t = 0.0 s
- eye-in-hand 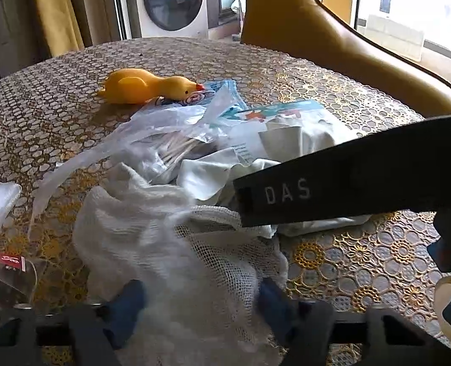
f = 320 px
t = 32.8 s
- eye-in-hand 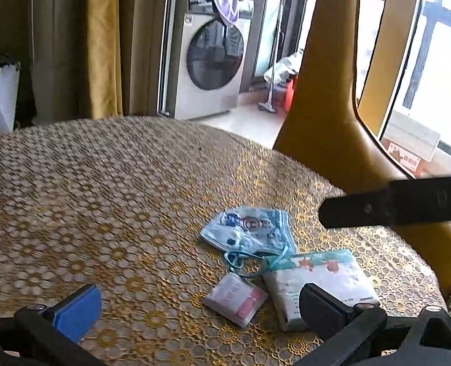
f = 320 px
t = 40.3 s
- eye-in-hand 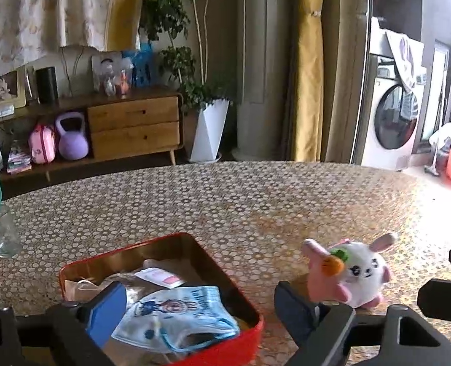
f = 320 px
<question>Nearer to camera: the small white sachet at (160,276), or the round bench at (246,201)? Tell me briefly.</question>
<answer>That's the small white sachet.</answer>
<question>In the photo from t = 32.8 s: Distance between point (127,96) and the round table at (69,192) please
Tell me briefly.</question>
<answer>Roughly 1292 millimetres in a straight line.</answer>
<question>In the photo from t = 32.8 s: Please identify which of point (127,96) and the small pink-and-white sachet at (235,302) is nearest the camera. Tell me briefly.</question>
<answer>The nearer one is the small pink-and-white sachet at (235,302).</answer>
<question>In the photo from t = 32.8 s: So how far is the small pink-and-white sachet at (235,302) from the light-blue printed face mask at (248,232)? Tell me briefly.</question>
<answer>Roughly 109 millimetres in a straight line.</answer>
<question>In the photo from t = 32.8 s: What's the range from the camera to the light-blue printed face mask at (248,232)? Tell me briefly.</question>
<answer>378 millimetres.</answer>
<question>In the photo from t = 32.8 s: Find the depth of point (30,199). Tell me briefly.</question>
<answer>Roughly 369 millimetres from the viewpoint.</answer>
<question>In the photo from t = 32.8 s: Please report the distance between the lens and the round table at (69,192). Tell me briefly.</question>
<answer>393 millimetres.</answer>
